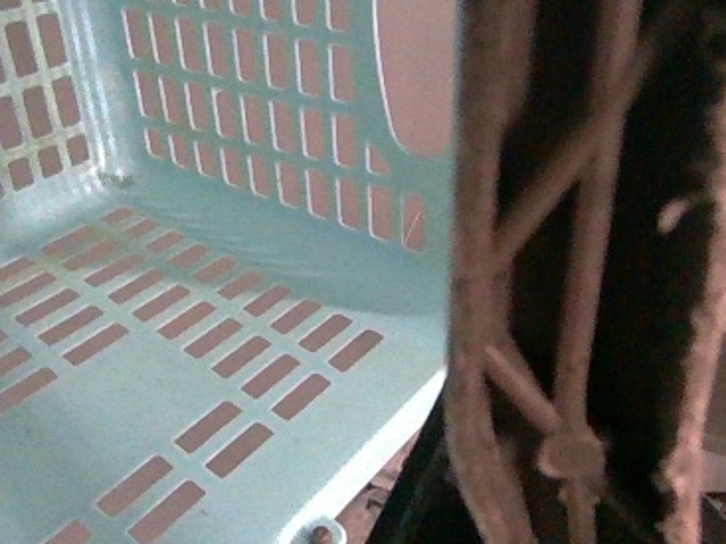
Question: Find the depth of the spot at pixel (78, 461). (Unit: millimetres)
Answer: 254 mm

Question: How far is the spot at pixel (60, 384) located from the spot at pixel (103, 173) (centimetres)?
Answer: 11.7 cm

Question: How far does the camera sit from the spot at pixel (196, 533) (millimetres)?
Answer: 231 mm

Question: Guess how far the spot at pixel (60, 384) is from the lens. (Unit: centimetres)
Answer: 27.9 cm

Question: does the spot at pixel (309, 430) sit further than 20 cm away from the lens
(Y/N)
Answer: Y

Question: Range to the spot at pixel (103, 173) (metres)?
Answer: 0.362 m

